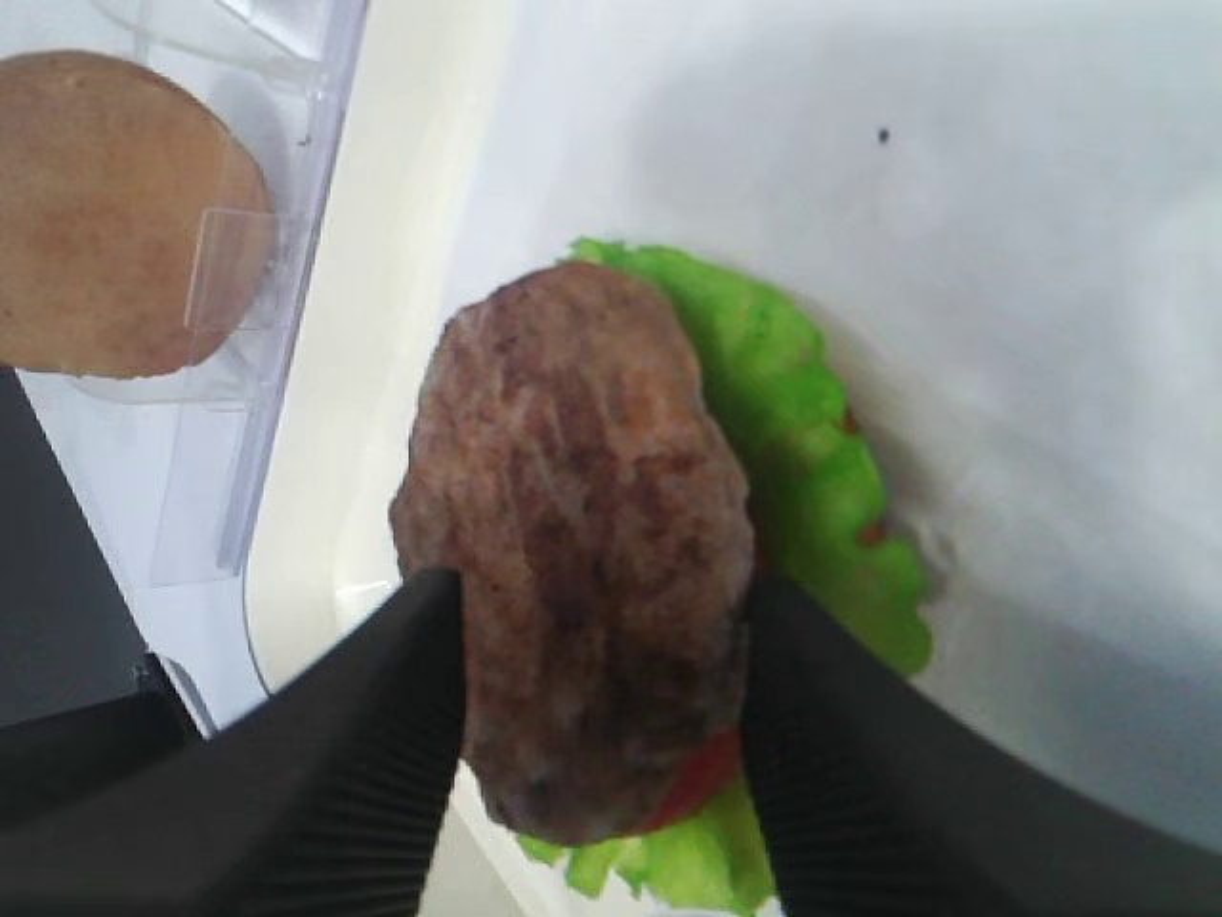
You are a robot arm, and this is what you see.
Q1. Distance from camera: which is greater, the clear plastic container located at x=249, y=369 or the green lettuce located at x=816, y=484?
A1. The clear plastic container.

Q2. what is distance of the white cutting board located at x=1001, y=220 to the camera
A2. 135 mm.

